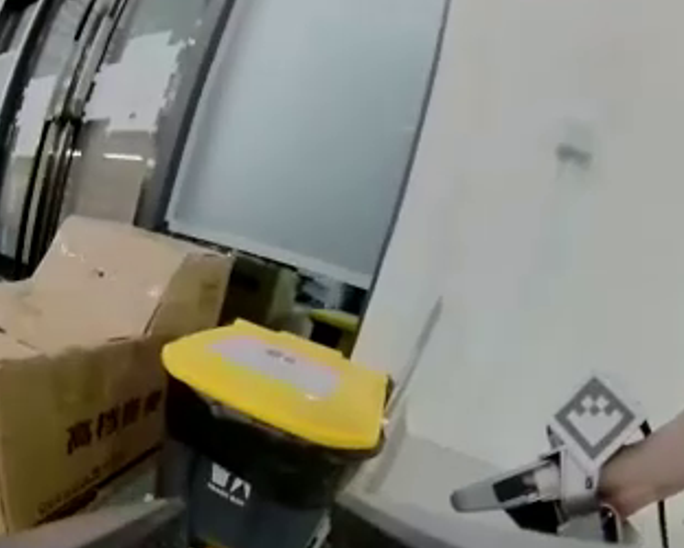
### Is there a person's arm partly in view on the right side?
Yes, part of one.

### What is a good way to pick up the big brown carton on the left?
Support it from underneath with both hands.

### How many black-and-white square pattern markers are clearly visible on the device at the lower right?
One.

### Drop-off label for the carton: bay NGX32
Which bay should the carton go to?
Bay NGX32.

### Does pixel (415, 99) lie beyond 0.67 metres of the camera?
Yes.

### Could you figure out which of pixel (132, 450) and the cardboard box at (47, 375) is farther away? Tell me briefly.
Pixel (132, 450) lies farther out.

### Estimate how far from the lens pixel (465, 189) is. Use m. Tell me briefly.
Depth: 0.786 metres.

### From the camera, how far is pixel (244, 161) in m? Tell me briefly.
Estimated at 1.246 metres.

